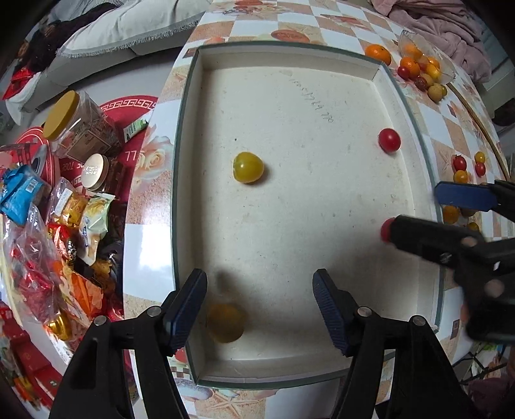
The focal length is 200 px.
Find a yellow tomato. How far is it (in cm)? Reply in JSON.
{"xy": [247, 166], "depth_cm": 13.0}
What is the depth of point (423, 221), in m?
0.070
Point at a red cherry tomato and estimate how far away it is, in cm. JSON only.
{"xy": [388, 137], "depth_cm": 13.9}
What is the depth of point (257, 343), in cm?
13.3
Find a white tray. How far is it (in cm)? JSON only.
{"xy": [310, 109], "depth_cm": 15.8}
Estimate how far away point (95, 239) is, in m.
0.236
